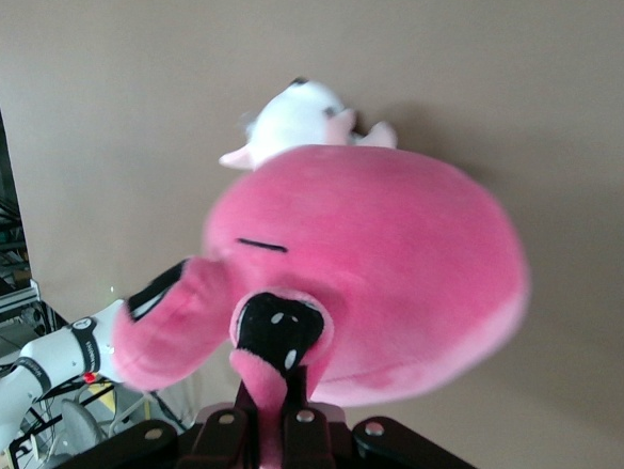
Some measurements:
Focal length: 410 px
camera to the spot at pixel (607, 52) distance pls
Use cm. 36.1
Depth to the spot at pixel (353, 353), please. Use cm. 17.5
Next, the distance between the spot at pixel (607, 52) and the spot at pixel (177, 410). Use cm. 105.7
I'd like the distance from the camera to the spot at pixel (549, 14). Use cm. 37.8
